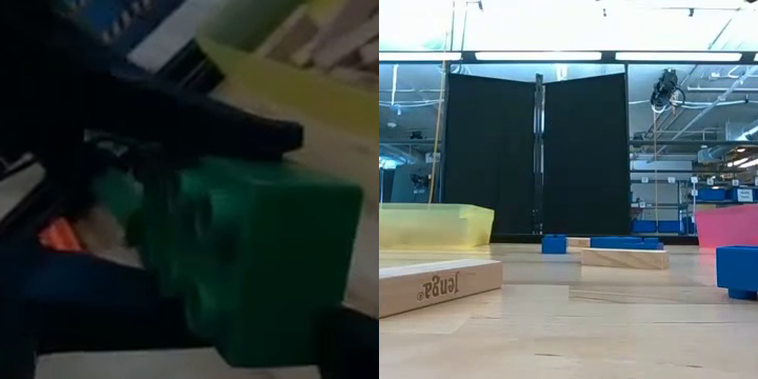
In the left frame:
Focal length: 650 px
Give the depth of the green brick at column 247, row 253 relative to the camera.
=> 4.3 in
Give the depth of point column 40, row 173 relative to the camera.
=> 28.7 in
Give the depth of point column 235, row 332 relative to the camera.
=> 4.4 in
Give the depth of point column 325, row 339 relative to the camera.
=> 4.2 in
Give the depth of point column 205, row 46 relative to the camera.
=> 25.5 in
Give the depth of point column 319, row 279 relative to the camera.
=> 4.3 in
